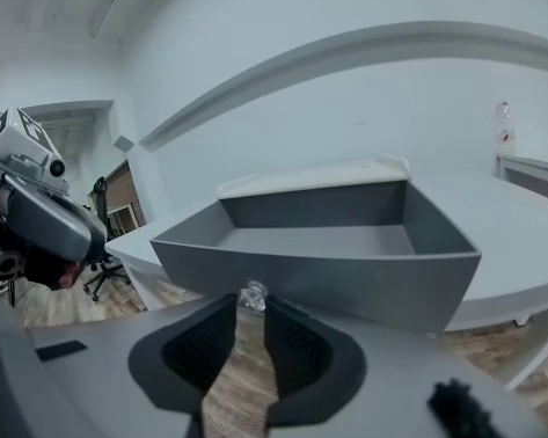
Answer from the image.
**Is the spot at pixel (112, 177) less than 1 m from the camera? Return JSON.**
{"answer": false}

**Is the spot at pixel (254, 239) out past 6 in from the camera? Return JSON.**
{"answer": true}

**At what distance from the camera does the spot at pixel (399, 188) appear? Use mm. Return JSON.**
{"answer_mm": 150}

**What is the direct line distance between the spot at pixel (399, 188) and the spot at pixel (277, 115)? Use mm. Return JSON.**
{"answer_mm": 1056}

